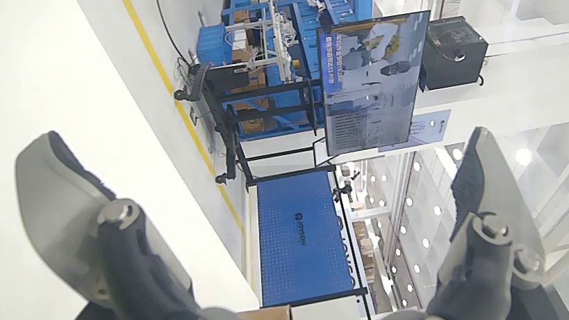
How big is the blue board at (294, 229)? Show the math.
Physical span ≈ 144.4 cm
Edge pixels: (284, 178), (308, 298)
Apparent span = √((308 - 284)² + (298 - 178)²) = 122 px
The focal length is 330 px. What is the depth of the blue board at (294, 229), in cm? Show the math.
Depth = focal length · physical span / apparent span = 330 · 144.4 / 122 = 390.6 cm
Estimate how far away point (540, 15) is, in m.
4.297
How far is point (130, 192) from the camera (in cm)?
37.6
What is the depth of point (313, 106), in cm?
296.1
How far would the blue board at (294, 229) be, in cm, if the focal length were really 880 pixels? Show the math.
Depth = focal length · physical span / apparent span = 880 · 144.4 / 122 = 1041.6 cm
